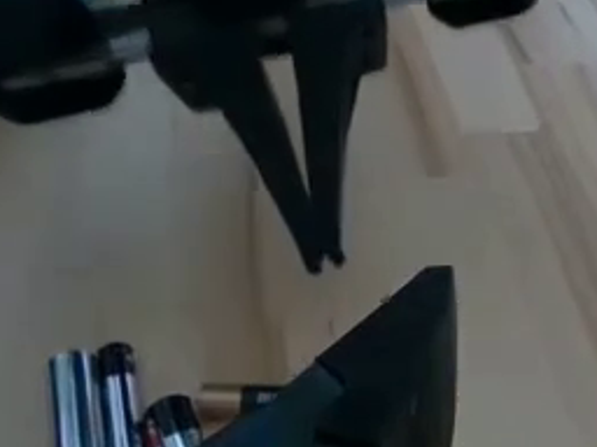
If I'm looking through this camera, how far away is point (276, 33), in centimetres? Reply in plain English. From where the picture was taken, point (276, 33) is about 22.4 centimetres away.
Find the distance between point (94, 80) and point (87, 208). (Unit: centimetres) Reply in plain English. The vector from point (94, 80) to point (87, 208) has a length of 5.8 centimetres.
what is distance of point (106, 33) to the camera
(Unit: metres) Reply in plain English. Point (106, 33) sits 0.236 metres from the camera.
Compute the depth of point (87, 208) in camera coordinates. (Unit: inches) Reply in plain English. Point (87, 208) has a depth from the camera of 12.1 inches.
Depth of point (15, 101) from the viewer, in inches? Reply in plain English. The camera is separated from point (15, 101) by 10.1 inches.
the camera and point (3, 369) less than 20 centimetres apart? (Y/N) N
